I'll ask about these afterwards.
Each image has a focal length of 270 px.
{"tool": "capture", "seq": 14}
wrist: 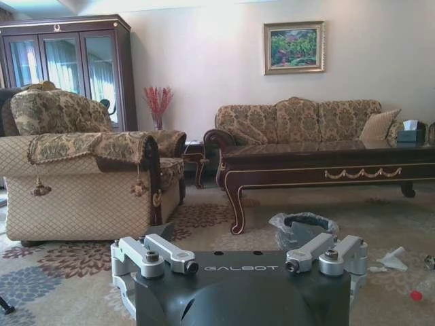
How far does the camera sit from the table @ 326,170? The camera is 1.61 m from the table @ 326,170.
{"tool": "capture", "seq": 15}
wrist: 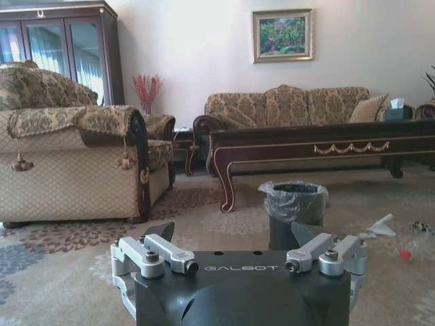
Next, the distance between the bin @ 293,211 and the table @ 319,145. 0.74 m
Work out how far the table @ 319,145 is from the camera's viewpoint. The depth is 1.60 m.
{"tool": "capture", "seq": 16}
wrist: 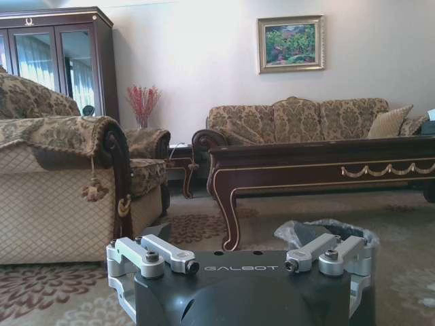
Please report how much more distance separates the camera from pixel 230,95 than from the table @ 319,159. That's about 2.07 m.
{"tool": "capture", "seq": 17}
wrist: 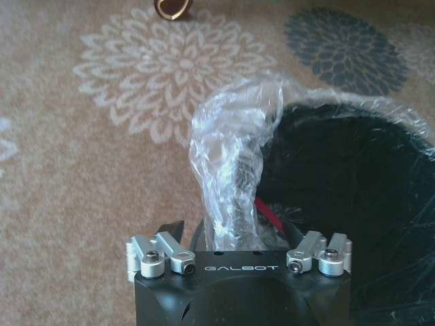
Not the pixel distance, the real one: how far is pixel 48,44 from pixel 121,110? Looks like 0.23 m.
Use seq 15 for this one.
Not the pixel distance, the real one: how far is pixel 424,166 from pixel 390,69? About 1.50 m, straight-line.
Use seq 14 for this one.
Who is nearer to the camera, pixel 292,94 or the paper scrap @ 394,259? The paper scrap @ 394,259 is in front.
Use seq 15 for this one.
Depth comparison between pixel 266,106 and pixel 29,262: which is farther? The farther one is pixel 266,106.
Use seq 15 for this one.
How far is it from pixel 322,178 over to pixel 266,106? About 1.33 m.
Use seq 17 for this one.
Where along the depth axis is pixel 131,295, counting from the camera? 0.37 m.
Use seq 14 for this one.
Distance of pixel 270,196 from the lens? I'd estimate 2.55 m.
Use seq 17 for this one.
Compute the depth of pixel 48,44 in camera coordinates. Close to 0.55 m.
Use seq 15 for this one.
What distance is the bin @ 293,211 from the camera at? Somewhere near 1.00 m.
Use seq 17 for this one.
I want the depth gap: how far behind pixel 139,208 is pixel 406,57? Pixel 406,57 sits 0.38 m further back.
